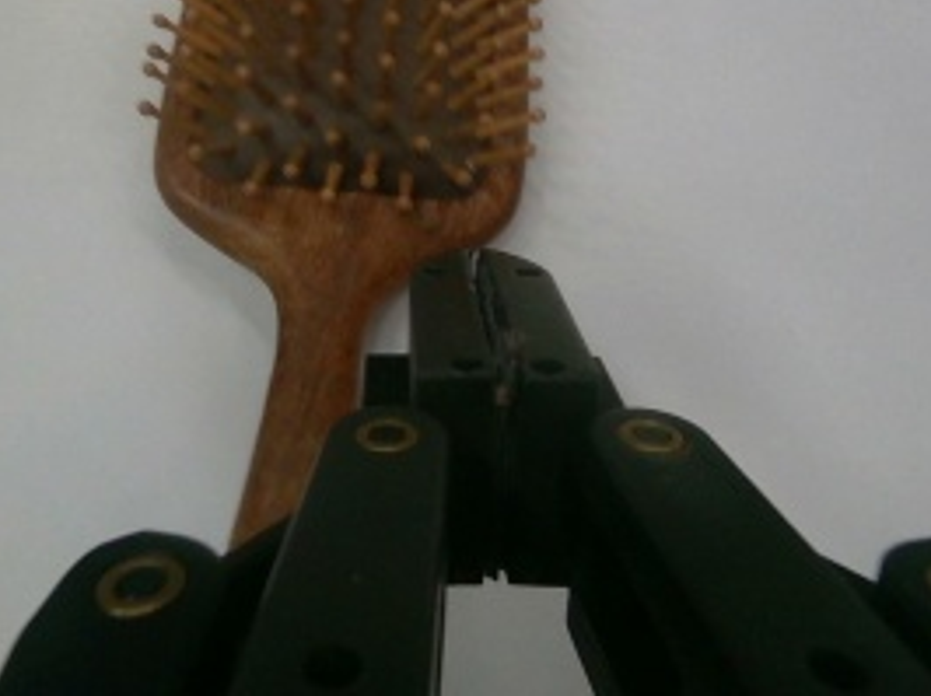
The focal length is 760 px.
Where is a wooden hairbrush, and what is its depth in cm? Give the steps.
Pixel: (344, 113)
Edges: (166, 201), (516, 201)
Size in the image = 516 − 166 = 350 px
Real size ≈ 7.5 cm
Distance from the camera = focal length × real size / size in the image = 760 × 7.5 / 350 = 16.3 cm
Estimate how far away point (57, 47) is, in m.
0.190
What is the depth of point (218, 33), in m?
0.159
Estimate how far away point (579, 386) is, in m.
0.079
